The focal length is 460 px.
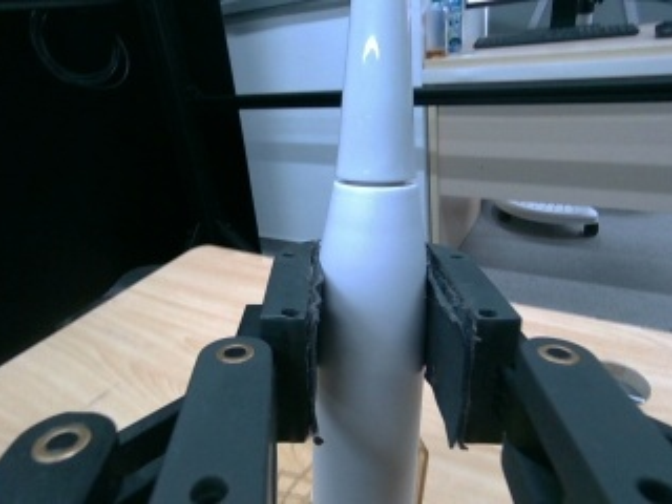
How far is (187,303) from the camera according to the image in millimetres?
541

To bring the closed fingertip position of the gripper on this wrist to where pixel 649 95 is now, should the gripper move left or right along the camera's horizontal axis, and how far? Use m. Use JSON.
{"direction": "right", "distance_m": 0.582}

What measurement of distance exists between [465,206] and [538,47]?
0.683 metres

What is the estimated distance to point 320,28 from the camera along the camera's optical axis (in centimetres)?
131.6

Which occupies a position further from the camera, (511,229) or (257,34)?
(511,229)

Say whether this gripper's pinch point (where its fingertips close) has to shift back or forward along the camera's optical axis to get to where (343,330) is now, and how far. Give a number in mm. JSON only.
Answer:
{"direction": "back", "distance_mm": 18}

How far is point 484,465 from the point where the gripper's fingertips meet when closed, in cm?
26.2

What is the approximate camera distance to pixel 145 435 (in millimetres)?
65

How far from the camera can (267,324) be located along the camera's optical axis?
0.245ft

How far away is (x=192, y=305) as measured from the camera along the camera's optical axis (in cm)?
53.7

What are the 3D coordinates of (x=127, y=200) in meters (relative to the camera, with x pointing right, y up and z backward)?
(-0.671, 0.165, -1.448)

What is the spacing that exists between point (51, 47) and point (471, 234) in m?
1.596

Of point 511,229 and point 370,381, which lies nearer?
point 370,381

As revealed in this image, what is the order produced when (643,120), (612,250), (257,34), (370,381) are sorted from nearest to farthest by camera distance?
(370,381) → (643,120) → (257,34) → (612,250)

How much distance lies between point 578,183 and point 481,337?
140.8 cm

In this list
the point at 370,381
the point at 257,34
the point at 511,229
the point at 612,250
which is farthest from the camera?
the point at 511,229

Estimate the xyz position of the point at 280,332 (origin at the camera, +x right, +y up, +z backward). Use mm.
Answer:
(-9, -13, -75)

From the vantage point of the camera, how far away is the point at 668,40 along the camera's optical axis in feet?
3.551

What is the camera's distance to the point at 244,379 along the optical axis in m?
0.064

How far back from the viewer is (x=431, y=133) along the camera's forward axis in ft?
4.685

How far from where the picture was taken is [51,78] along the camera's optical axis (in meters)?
1.203

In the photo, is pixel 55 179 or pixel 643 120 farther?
pixel 55 179

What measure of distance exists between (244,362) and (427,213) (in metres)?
1.520

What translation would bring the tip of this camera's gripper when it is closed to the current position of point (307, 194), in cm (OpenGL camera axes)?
(-11.3, 22.3, -158.9)

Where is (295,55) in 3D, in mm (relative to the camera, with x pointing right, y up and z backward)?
(-125, 598, -1385)

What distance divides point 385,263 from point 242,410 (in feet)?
0.142

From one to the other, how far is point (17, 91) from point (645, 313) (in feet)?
6.074
